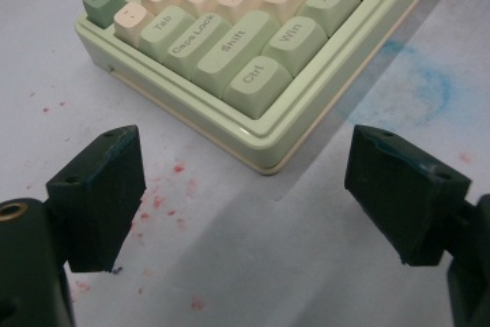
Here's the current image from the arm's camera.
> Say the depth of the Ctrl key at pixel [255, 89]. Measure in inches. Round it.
Roughly 4 inches.
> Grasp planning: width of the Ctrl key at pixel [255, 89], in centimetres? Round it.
Roughly 2 centimetres.
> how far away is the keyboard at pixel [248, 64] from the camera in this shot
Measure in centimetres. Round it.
Roughly 11 centimetres.
